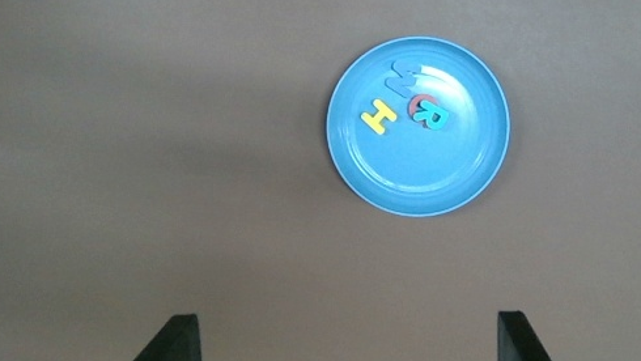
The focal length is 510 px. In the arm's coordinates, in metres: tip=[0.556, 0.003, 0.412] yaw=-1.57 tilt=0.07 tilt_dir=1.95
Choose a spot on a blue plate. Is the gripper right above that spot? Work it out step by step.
Blue plate: pixel (416, 126)
Where the gripper would land: (394, 136)
Error right in the picture ≈ 0.024 m
Error up in the picture ≈ 0.011 m
Picture right, in the arm's axes = (cos(yaw), sin(yaw)) = (cos(-1.57), sin(-1.57)) = (0.001, -1.000)
Picture up, in the arm's axes = (-sin(yaw), cos(yaw)) = (1.000, 0.001)
Move = error right * picture right + error up * picture up = 0.024 * (0.001, -1.000) + 0.011 * (1.000, 0.001) = (0.011, -0.024) m
Goal = tip + move = (0.556, 0.003) + (0.011, -0.024) = (0.567, -0.021) m
Distance to move = sqrt(0.011^2 + (-0.024)^2) = 0.026 m
Lined up (within 0.02 m)? 0.026 >= 0.02, so no
